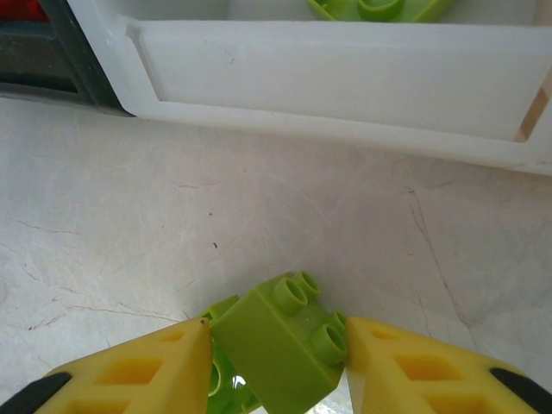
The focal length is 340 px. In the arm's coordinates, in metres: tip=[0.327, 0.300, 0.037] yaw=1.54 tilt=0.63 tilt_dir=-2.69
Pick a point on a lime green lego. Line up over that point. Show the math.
Lime green lego: at (285, 344)
Where the gripper would land: (277, 335)
Gap right in the image ≈ 0.005 m
Gap up in the image ≈ 0.000 m
Image right, in the arm's axes = (cos(yaw), sin(yaw)) = (cos(1.54), sin(1.54)) = (0.031, 1.000)
Image up, in the arm's axes = (-sin(yaw), cos(yaw)) = (-1.000, 0.031)
Move = gap right * image right + gap up * image up = 0.005 * (0.031, 1.000) + 0.000 * (-1.000, 0.031) = (0.000, 0.005) m
New position = tip + move = (0.327, 0.300) + (0.000, 0.005) = (0.327, 0.305) m
Distance to move = sqrt(0.000^2 + 0.005^2) = 0.005 m
Lined up to begin with (within 0.02 m)? 0.005 < 0.02, so yes
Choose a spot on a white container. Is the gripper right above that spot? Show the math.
White container: at (447, 90)
Where the gripper would land: (277, 335)
Gap right in the image ≈ 0.042 m
Gap up in the image ≈ 0.055 m
Image right, in the arm's axes = (cos(yaw), sin(yaw)) = (cos(1.54), sin(1.54)) = (0.031, 1.000)
Image up, in the arm's axes = (-sin(yaw), cos(yaw)) = (-1.000, 0.031)
Move = gap right * image right + gap up * image up = 0.042 * (0.031, 1.000) + 0.055 * (-1.000, 0.031) = (-0.054, 0.044) m
New position = tip + move = (0.327, 0.300) + (-0.054, 0.044) = (0.273, 0.344) m
Distance to move = sqrt((-0.054)^2 + 0.044^2) = 0.070 m
Lined up (within 0.02 m)? 0.070 >= 0.02, so no
